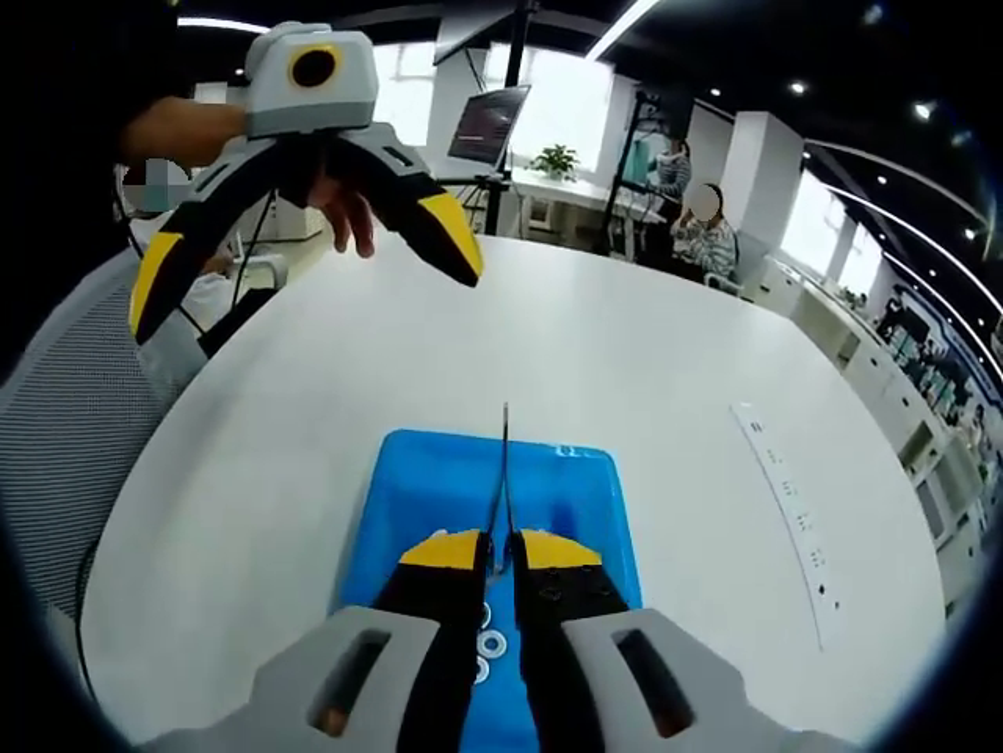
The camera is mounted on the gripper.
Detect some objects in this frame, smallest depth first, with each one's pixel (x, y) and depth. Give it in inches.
blue plastic tray: [423, 483]; 7.1 in
black monitor: [486, 124]; 25.6 in
gray mesh chair: [729, 284]; 62.9 in
green potted plant: [560, 162]; 96.5 in
white cabinet: [284, 221]; 98.5 in

